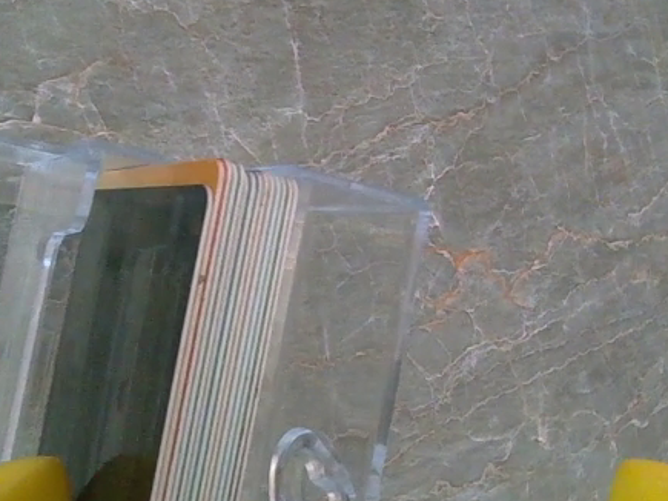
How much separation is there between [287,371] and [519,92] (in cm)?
13.7

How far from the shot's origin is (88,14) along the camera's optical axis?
161mm

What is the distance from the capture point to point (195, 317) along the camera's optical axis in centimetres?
8.1

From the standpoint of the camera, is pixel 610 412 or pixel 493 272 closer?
pixel 493 272

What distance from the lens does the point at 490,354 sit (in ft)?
0.75

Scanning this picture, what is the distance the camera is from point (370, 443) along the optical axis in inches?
8.05

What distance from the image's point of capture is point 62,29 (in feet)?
0.52

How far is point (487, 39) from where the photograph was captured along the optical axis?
0.729ft

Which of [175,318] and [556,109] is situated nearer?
[175,318]

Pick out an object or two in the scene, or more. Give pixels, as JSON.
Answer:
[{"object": "clear plastic box", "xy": [334, 331]}]

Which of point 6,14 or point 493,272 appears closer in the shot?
point 6,14

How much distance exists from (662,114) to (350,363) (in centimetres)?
18.7

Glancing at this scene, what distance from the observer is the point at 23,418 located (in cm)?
15.6

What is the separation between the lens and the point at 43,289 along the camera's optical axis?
0.519ft

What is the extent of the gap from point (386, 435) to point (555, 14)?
0.17 metres

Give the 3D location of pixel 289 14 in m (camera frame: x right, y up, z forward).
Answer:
(-0.014, 0.073, 0.187)

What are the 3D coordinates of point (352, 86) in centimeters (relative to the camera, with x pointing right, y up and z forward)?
(0.6, 5.3, 19.8)

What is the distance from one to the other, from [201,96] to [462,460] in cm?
15.8
